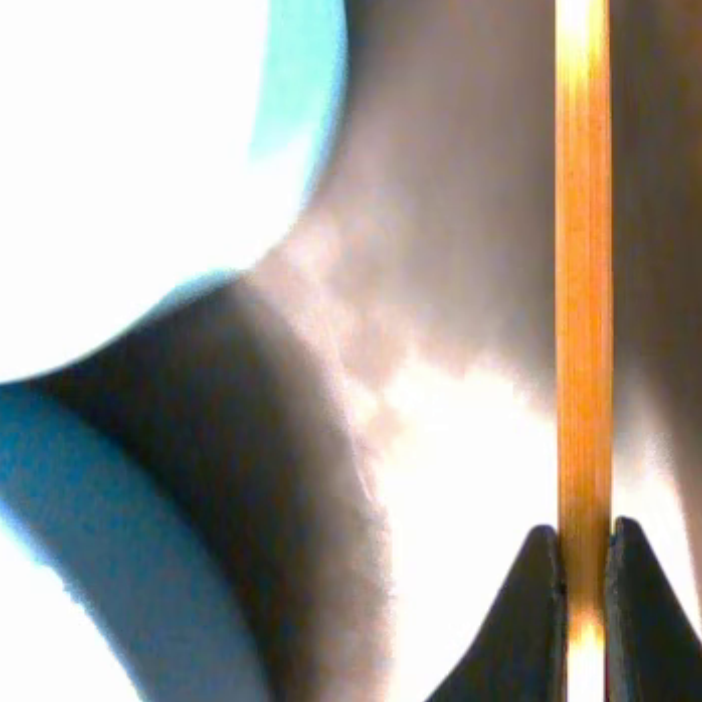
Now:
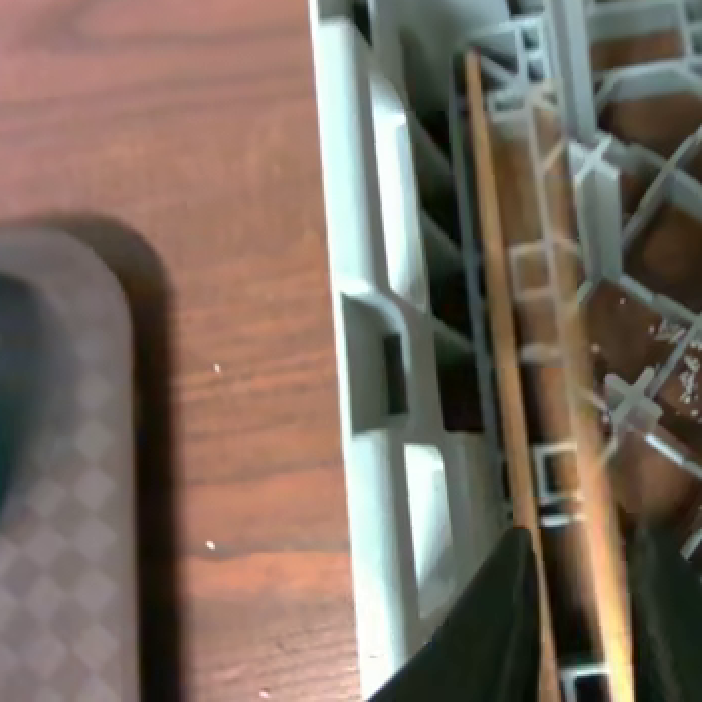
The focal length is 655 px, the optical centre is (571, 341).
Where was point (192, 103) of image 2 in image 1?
out of view
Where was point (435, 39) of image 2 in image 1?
out of view
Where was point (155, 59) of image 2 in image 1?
out of view
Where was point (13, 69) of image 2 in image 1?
out of view
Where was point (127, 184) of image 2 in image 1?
out of view
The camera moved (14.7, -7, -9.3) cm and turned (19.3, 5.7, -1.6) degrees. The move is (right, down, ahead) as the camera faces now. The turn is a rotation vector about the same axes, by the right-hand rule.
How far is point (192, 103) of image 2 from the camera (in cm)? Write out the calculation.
In image 1: out of view, so can't triangulate
Estimated depth: about 26.4 cm
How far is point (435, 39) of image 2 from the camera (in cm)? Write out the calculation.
In image 1: out of view, so can't triangulate
Estimated depth: about 22.2 cm
